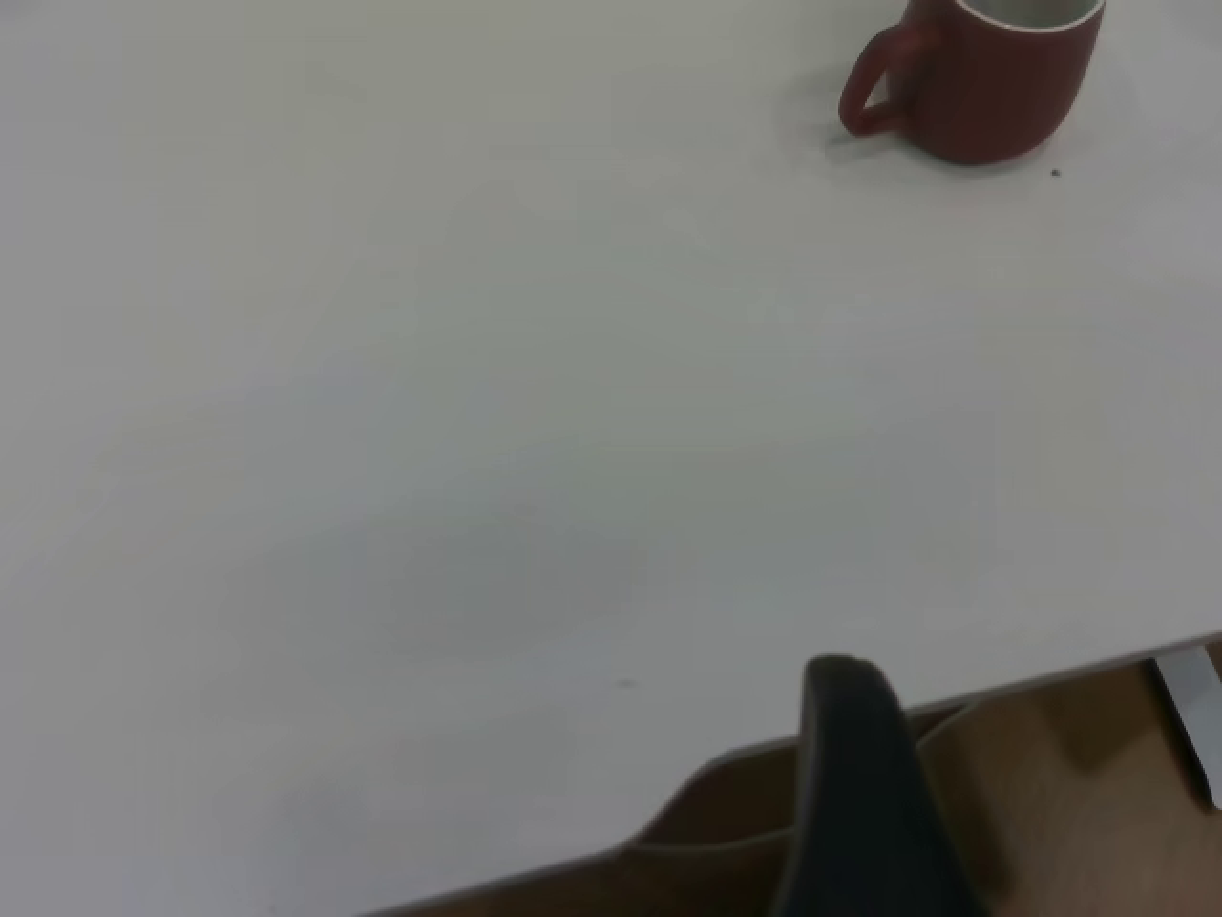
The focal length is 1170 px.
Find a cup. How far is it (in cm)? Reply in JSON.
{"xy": [986, 75], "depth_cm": 53.4}
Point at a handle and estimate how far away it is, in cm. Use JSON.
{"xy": [898, 46], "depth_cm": 53.2}
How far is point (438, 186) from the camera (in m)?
0.572
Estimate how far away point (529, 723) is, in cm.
45.4
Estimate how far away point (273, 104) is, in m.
0.593
